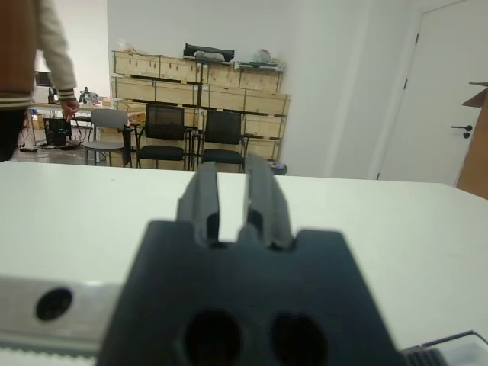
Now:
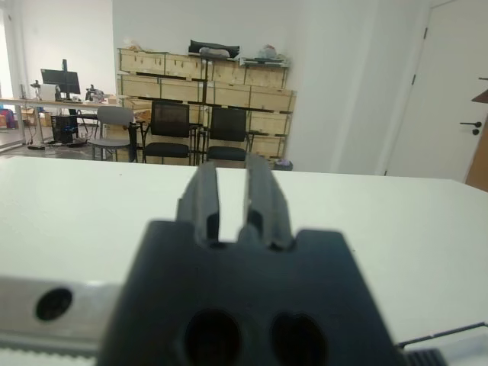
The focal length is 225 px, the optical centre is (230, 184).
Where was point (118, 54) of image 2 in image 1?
[112, 57]
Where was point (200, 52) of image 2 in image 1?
[195, 56]
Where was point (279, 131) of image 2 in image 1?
[274, 134]
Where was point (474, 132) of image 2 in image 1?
[465, 135]
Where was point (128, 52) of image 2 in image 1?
[122, 54]
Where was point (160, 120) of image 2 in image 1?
[155, 122]
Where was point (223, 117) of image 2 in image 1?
[217, 120]
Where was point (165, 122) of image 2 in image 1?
[160, 125]
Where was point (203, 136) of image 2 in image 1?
[198, 139]
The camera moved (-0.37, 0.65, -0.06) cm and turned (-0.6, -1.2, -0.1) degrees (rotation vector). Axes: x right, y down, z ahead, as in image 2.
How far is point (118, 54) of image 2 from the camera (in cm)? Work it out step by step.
In image 1: (112, 57)
Lens distortion: small
Without the rotation = (112, 57) rotated by (0.6, 1.2, 0.1) degrees = (117, 55)
Parallax in x = 117 - 118 = -1 px, too small to triangulate
Depth by eye: about 264.6 cm
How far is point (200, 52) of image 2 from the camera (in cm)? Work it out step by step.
In image 1: (195, 56)
Lens distortion: small
Without the rotation = (195, 56) rotated by (0.6, 1.2, 0.1) degrees = (200, 53)
Parallax in y = 53 - 52 = 1 px, too small to triangulate
Depth by eye: about 261.3 cm
